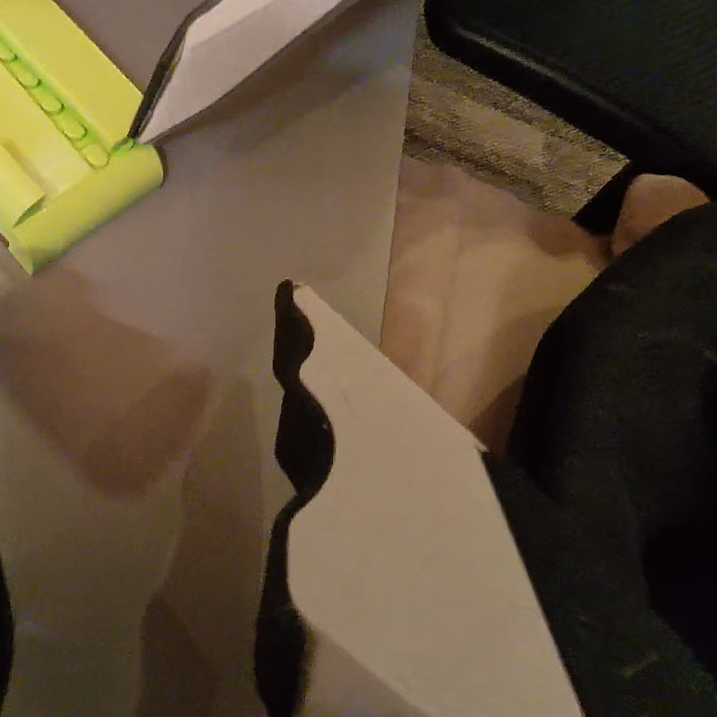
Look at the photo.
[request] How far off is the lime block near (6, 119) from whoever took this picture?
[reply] ~5.7 in.
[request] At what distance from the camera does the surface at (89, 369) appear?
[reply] ~5.9 in.
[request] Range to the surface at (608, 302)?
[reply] ~8.3 in.
